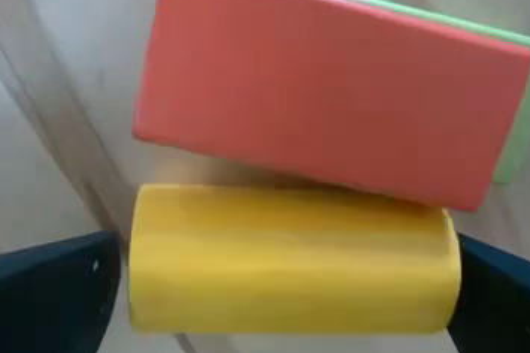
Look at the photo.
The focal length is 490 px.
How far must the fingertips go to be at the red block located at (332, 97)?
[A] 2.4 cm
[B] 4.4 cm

B

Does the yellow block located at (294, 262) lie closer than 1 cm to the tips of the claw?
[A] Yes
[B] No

B

